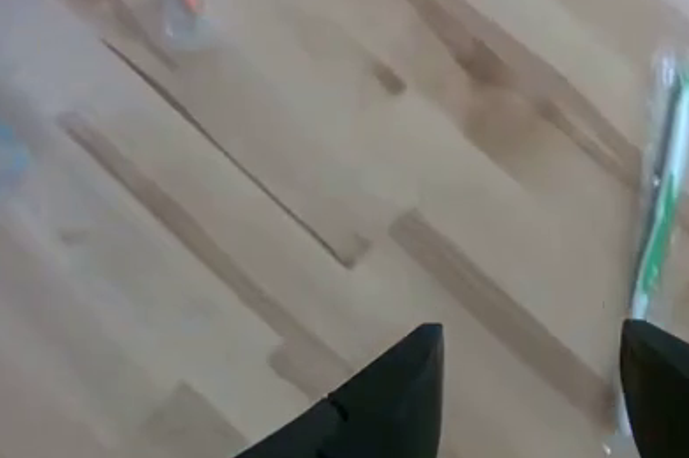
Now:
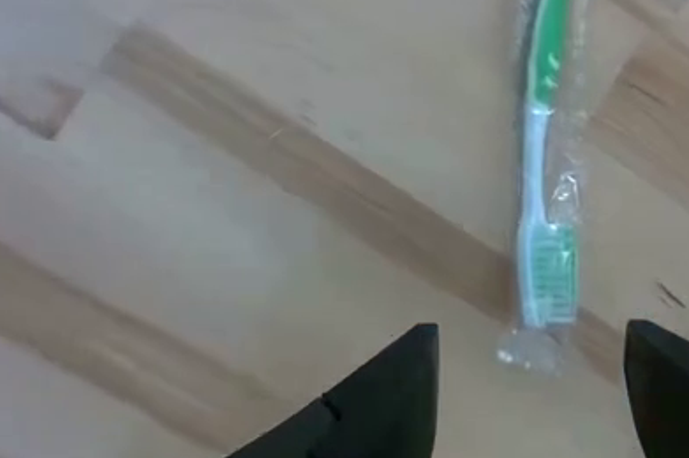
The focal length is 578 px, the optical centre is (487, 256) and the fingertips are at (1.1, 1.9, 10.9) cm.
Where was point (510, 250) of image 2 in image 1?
[612, 381]
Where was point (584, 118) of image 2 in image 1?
[668, 310]
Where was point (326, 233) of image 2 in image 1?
[503, 356]
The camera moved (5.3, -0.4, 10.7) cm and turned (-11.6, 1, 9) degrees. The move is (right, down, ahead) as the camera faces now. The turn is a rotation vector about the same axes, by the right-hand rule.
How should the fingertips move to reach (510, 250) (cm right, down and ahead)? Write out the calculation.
Same point in image 1: (612, 381)
Lens distortion: small
Corrected for the turn = (612, 381) rotated by (11.6, -1, -9) degrees = (608, 243)
Parallax in x = 608 - 510 = 98 px
Pixels from centre = 608 - 487 = 121 px
Depth = (focal length · move right - pixels from centre · move ahead) / parallax = (578 · 5.3 - 121 · 10.7) / 98 = (3063.4 - 1294.7) / 98 = 1768.7 / 98 = 18.0 cm
Right of the camera = (x - centre x) · depth / focal length = (510 - 487) · 18.0 / 578 = 0.7 cm
Down from the camera = (y - centre y) · depth / focal length = (250 - 256) · 18.0 / 578 = -0.2 cm
From the fingertips = (right, down, depth) - fingertips = (0.7, -0.2, 18.0) - (1.1, 1.9, 10.9) = (-0.4, -2.1, 7.1) cm
Between the fingers? no
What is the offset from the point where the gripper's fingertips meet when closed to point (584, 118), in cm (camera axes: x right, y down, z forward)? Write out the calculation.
Same point in image 1: (668, 310)
Lens distortion: small
Corrected for the turn = (668, 310) rotated by (11.6, -1, -9) degrees = (655, 165)
Parallax in x = 655 - 584 = 71 px
Pixels from centre = 655 - 487 = 168 px
Depth = (focal length · move right - pixels from centre · move ahead) / parallax = (578 · 5.3 - 168 · 10.7) / 71 = (3063.4 - 1797.6) / 71 = 1265.8 / 71 = 17.8 cm
Right of the camera = (x - centre x) · depth / focal length = (584 - 487) · 17.8 / 578 = 3.0 cm
Down from the camera = (y - centre y) · depth / focal length = (118 - 256) · 17.8 / 578 = -4.2 cm
From the fingertips = (right, down, depth) - fingertips = (3.0, -4.2, 17.8) - (1.1, 1.9, 10.9) = (1.9, -6.1, 6.9) cm
Between the fingers? no
